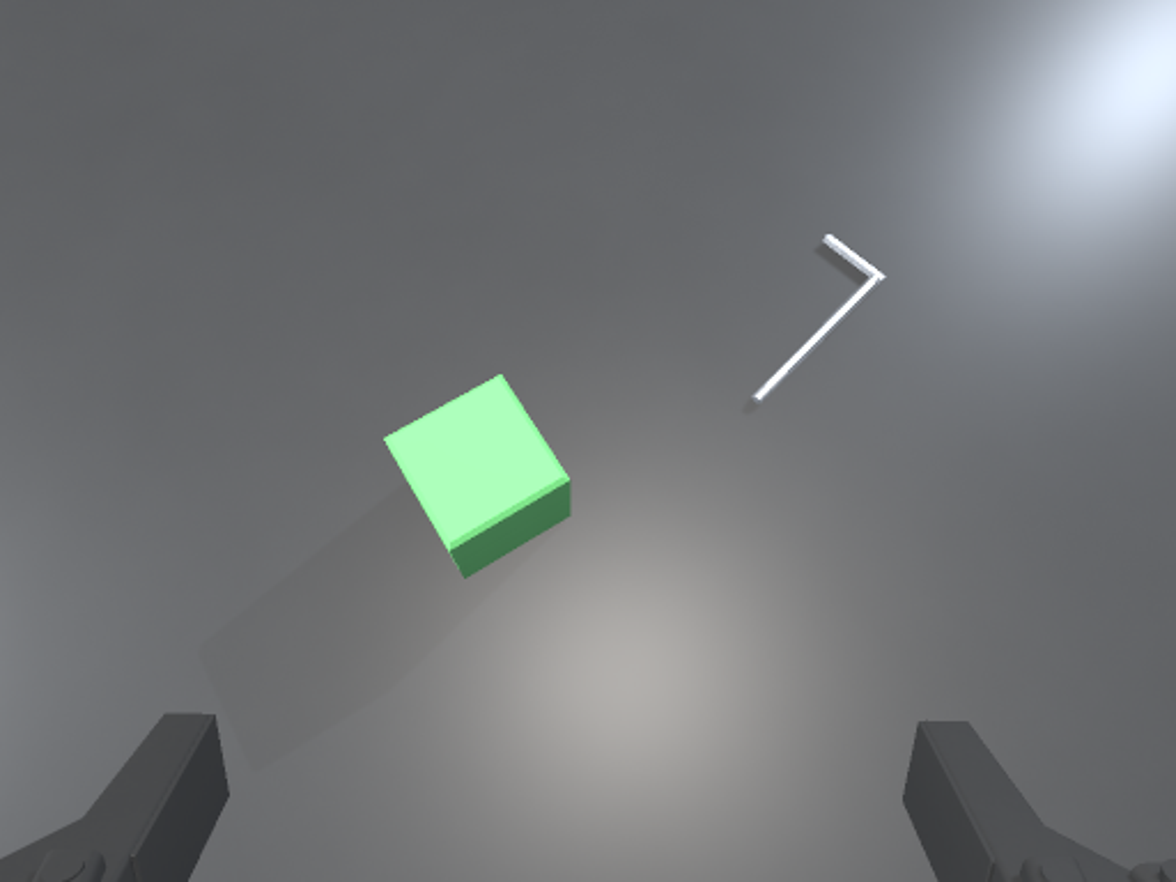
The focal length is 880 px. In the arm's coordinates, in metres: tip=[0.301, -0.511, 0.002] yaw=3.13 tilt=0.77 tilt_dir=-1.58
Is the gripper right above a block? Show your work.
Block: at (483, 474)
Going straight down, the gripper lands at: (571, 765)
Error right in the picture ≈ -0.020 m
Error up in the picture ≈ 0.060 m
Picture right, in the arm's axes = (cos(yaw), sin(yaw)) = (cos(3.13), sin(3.13)) = (-1.000, 0.012)
Picture up, in the arm's axes = (-sin(yaw), cos(yaw)) = (-0.012, -1.000)
Move = error right × picture right + error up × picture up = -0.020 × (-1.000, 0.012) + 0.060 × (-0.012, -1.000) = (0.019, -0.060) m
Target = tip + move = (0.301, -0.511) + (0.019, -0.060) = (0.320, -0.571) m
Length of the move = √(0.019² + (-0.060)²) = 0.063 m
Lined up (within 0.02 m)? 0.063 ≥ 0.02, so no
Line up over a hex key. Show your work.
Hex key: at (830, 322)
Going straight down, the gripper lands at: (571, 765)
Error right in the picture ≈ 0.070 m
Error up in the picture ≈ 0.114 m
Picture right, in the arm's axes = (cos(yaw), sin(yaw)) = (cos(3.13), sin(3.13)) = (-1.000, 0.012)
Picture up, in the arm's axes = (-sin(yaw), cos(yaw)) = (-0.012, -1.000)
Move = error right × picture right + error up × picture up = 0.070 × (-1.000, 0.012) + 0.114 × (-0.012, -1.000) = (-0.071, -0.113) m
Target = tip + move = (0.301, -0.511) + (-0.071, -0.113) = (0.230, -0.624) m
Length of the move = √((-0.071)² + (-0.113)²) = 0.133 m
Lined up already (within 0.02 m)? 0.133 ≥ 0.02, so no
